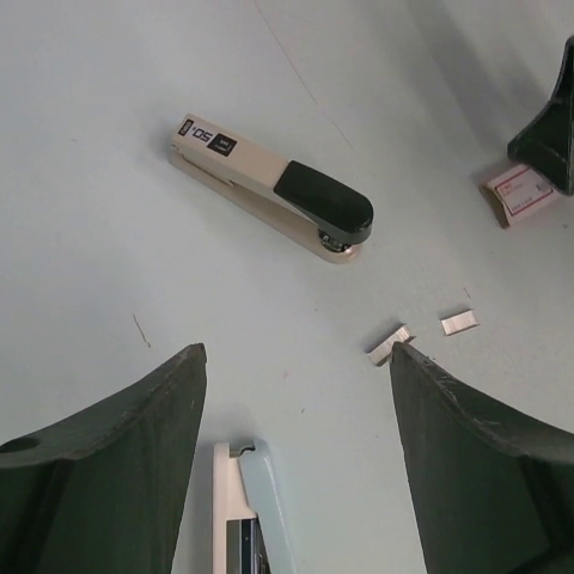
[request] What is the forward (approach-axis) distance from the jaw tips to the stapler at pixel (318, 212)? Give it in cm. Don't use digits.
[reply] thirteen centimetres
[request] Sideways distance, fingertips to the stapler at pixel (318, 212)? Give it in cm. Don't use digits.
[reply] right: one centimetre
